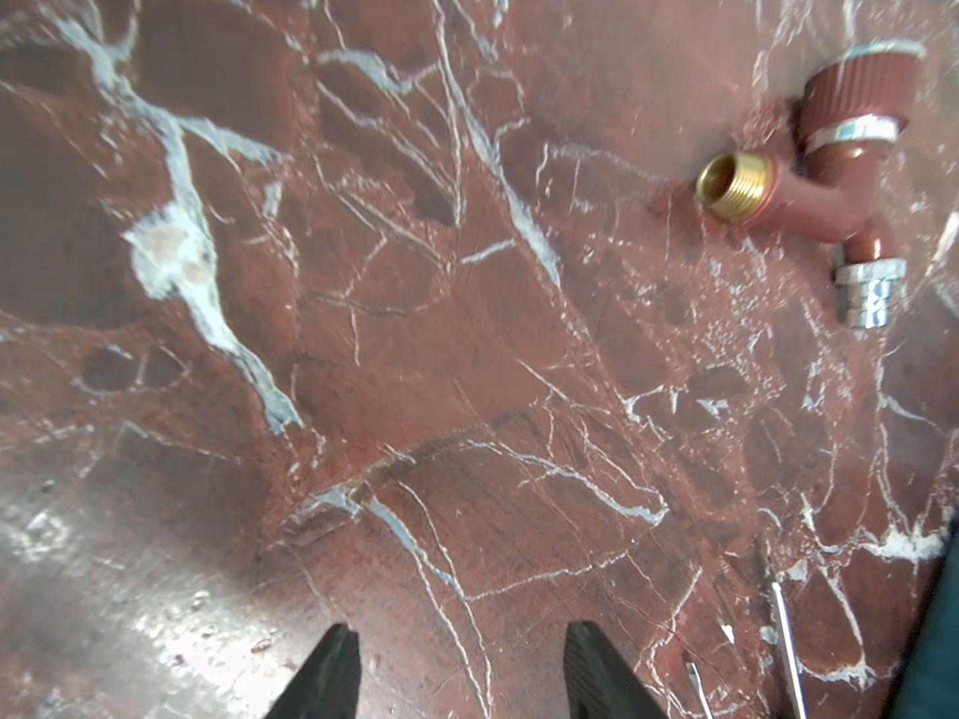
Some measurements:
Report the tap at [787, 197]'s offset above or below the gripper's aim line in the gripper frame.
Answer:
Up: 0.074m.
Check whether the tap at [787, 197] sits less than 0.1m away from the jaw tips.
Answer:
No.
